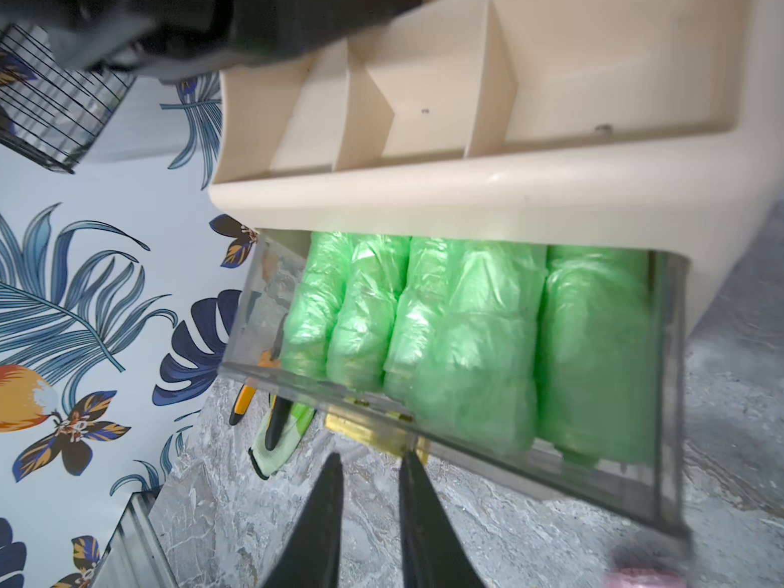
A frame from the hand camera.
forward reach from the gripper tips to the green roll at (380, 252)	7.1 centimetres.
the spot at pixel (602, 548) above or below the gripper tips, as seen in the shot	Below.
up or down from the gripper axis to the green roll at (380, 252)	Up.
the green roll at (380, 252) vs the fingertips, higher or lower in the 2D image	Higher.
